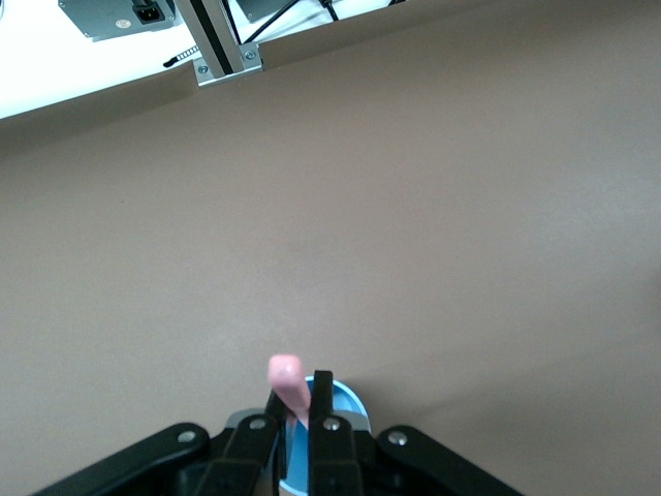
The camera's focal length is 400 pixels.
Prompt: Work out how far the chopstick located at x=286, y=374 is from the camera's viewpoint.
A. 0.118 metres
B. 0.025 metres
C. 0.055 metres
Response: A. 0.118 metres

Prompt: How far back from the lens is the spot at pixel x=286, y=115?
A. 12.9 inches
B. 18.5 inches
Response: B. 18.5 inches

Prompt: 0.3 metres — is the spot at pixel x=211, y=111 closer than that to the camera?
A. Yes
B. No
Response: B. No

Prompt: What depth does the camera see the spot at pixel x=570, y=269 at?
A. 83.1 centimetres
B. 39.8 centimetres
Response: B. 39.8 centimetres

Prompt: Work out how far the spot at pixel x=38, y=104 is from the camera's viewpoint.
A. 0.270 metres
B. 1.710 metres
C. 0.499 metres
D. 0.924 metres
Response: C. 0.499 metres

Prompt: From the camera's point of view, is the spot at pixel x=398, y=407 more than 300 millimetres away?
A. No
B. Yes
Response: B. Yes

